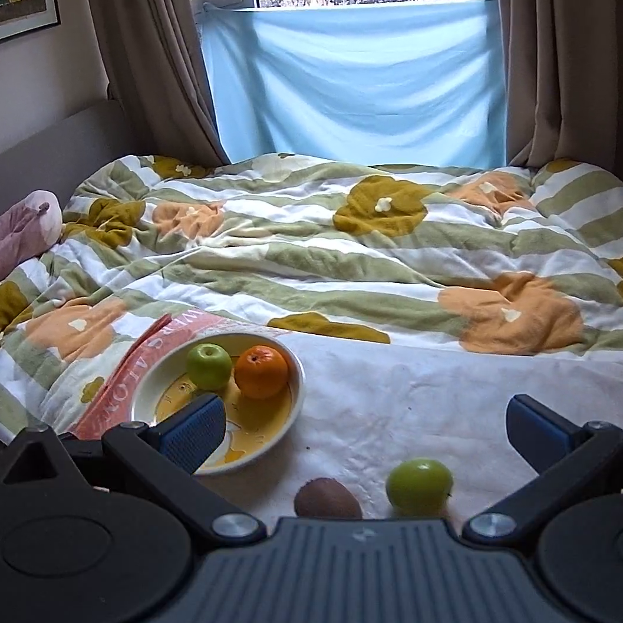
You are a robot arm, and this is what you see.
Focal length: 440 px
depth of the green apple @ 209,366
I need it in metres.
Its depth is about 0.455 metres.
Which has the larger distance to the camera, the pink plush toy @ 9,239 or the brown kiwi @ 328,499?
I think the pink plush toy.
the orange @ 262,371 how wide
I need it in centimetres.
Looks like 6.3 centimetres.
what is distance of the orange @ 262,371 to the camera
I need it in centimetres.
44.4 centimetres.
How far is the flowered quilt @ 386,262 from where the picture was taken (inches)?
It's roughly 38.3 inches from the lens.
